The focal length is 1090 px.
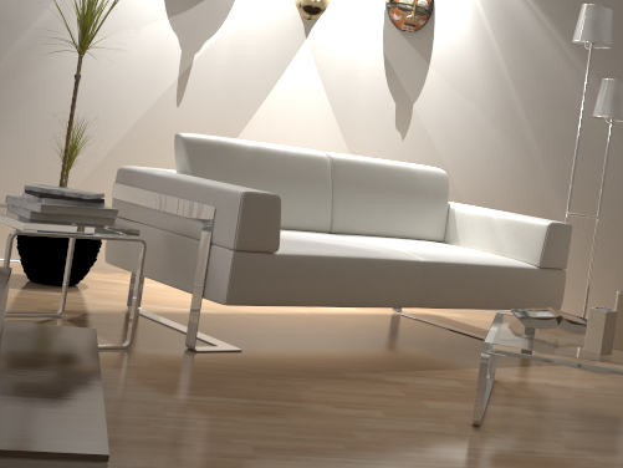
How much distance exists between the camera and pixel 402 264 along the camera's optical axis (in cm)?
419

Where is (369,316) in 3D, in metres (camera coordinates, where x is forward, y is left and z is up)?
(5.17, -0.28, -0.39)

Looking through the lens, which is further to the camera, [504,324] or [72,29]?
[72,29]

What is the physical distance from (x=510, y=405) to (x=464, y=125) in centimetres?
249

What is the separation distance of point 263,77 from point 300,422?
2826 mm

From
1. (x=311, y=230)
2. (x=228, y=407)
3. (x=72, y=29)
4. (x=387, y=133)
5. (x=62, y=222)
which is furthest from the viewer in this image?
(x=387, y=133)

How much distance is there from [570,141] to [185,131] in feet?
6.94

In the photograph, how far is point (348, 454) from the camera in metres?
2.82

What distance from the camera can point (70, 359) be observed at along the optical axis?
283cm

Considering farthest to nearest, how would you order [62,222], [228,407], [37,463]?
[62,222] → [228,407] → [37,463]

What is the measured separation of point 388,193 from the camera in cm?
493

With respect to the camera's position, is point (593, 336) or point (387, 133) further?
point (387, 133)

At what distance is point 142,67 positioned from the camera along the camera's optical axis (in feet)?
17.9

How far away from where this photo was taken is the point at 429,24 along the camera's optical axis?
5.72 meters

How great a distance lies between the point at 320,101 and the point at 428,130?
61 cm

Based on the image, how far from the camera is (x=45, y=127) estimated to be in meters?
5.39

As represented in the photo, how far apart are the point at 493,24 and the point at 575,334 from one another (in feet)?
8.45

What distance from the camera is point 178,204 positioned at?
400 centimetres

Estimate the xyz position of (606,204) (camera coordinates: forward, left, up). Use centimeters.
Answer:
(606, -167, 16)

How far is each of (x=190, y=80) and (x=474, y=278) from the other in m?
1.91

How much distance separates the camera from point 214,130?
5.56m

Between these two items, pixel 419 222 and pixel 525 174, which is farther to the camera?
pixel 525 174

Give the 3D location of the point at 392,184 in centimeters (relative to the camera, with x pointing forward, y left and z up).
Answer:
(495, -37, 22)
